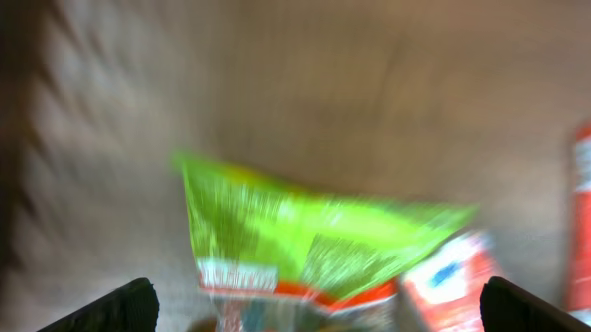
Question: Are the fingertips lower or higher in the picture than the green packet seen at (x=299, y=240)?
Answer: Lower

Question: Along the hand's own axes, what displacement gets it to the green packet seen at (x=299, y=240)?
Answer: Left by 1.1 cm, down by 3.7 cm, forward by 7.7 cm

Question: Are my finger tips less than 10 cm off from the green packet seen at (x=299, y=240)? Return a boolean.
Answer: True

